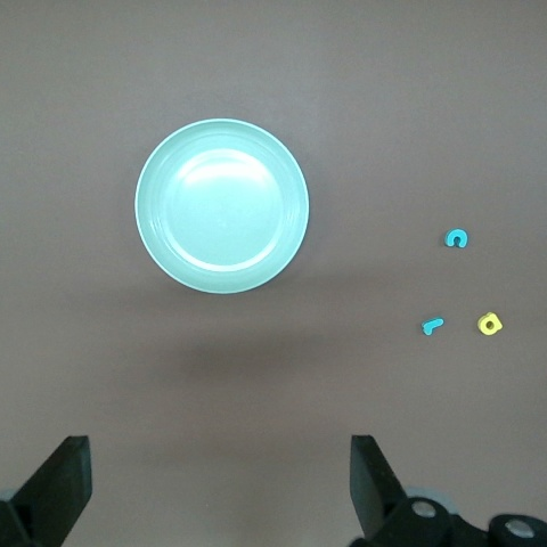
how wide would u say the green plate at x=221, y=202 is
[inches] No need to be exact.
8 inches
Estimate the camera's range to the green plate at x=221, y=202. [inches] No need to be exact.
21 inches
